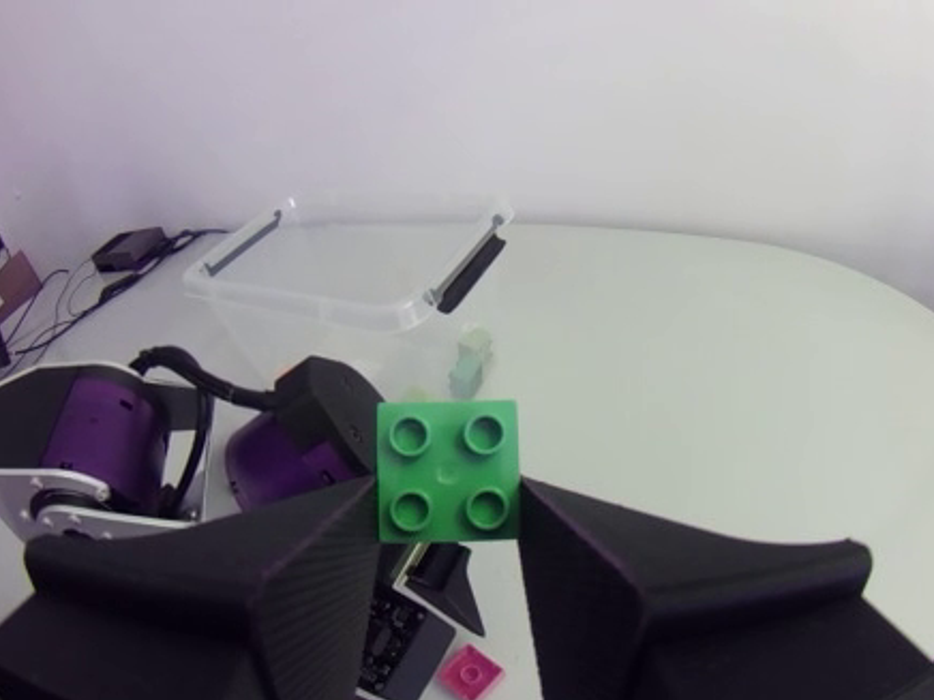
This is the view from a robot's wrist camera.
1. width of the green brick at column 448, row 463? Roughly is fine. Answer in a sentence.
From the image, the width of the green brick at column 448, row 463 is estimated at 33 mm.
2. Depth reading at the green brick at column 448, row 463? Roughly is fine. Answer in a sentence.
Along the camera's viewing axis, the green brick at column 448, row 463 is 109 mm out.
